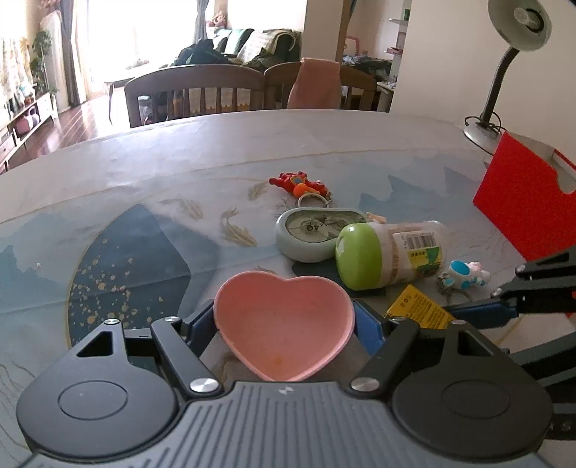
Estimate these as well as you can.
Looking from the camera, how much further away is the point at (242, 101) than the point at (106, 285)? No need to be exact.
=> 63 centimetres
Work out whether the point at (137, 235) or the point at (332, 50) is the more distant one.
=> the point at (332, 50)
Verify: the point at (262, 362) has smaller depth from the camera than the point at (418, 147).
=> yes
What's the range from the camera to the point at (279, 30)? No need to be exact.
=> 154 centimetres
